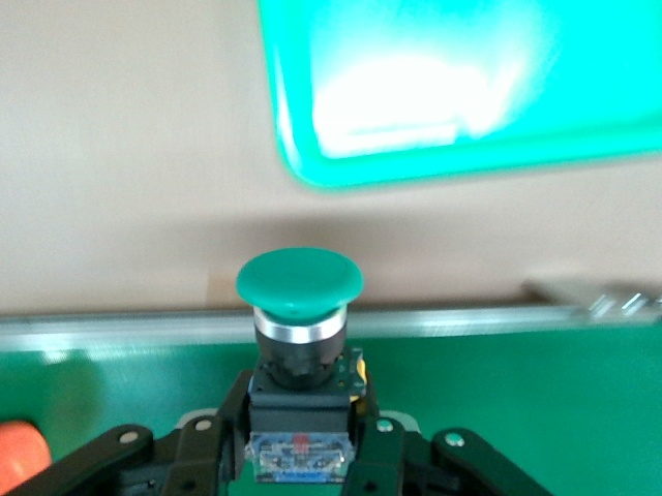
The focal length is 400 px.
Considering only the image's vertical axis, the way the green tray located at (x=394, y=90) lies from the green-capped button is up.
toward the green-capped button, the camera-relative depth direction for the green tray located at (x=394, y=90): closer
